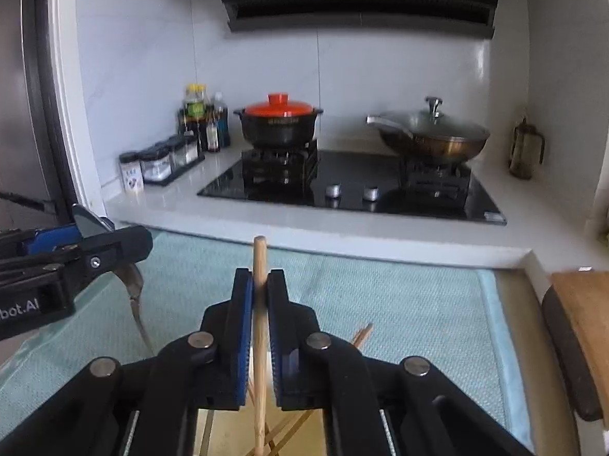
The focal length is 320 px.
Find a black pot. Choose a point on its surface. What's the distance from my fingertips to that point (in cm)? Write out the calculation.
Where the fingertips would meet: at (260, 280), depth ≈ 12.9 cm
Black pot: at (261, 130), depth ≈ 83.6 cm
Ahead = object depth − fingertip depth = 83.6 − 12.9 = 70.7 cm
Right of the fingertips ≈ 0.8 cm
Down from the fingertips ≈ -20.2 cm
Straight-line distance = √(ahead² + right² + down²) = √(70.7² + 0.8² + (-20.2)²) = 73.5 cm
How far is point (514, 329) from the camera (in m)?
0.361
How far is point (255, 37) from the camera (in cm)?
105.9
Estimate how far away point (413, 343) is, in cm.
39.9
